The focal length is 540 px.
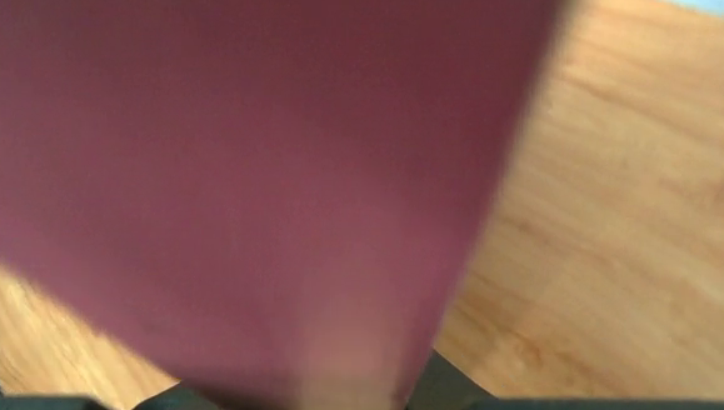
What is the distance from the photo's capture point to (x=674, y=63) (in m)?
0.468

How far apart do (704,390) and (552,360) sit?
96 mm

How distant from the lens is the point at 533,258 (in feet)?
1.380

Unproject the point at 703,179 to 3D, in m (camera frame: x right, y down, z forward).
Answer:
(0.263, -0.020, 0.411)

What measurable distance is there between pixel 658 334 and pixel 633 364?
0.091 ft

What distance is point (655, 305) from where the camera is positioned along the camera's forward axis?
0.375 metres

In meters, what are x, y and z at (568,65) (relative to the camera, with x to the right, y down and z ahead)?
(0.191, -0.129, 0.503)

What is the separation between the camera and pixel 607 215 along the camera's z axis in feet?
1.376

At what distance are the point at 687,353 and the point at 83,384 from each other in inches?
20.53

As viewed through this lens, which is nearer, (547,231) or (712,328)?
(712,328)

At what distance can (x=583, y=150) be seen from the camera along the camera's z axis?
0.457 m

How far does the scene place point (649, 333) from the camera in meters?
0.368

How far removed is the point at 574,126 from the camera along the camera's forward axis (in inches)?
18.50

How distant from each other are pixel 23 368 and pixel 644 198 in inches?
24.12

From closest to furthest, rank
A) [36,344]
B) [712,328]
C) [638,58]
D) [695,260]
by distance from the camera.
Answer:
1. [712,328]
2. [695,260]
3. [638,58]
4. [36,344]

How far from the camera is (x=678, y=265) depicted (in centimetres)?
38.5

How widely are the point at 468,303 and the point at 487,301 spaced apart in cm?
1.5

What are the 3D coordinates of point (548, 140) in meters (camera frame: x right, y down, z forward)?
(0.163, -0.056, 0.472)

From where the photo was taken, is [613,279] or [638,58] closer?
[613,279]

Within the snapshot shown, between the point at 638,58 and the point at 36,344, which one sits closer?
the point at 638,58

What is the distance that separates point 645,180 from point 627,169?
0.017 metres

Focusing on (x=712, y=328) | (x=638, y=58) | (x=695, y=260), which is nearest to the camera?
(x=712, y=328)

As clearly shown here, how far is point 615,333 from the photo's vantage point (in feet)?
1.227
